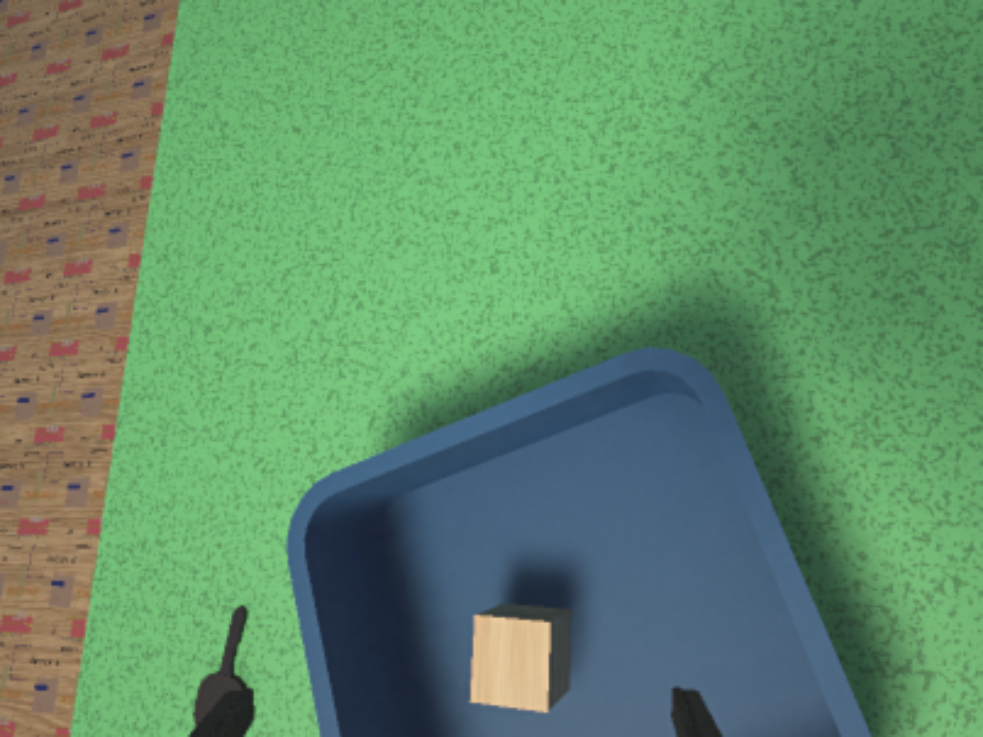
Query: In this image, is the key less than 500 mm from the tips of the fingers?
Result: Yep.
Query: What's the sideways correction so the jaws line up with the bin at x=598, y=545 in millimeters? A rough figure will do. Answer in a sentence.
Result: I need to move sideways to line up with the bin, and the move is 38 mm right.
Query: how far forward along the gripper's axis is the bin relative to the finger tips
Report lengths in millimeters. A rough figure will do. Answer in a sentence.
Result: In the pointing direction, the distance still to close between the jaws and the bin is 156 mm.
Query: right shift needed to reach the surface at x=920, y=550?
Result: Yep.
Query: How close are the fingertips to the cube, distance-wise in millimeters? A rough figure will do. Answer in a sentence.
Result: The distance separating the cube from the fingertips is 144 mm.
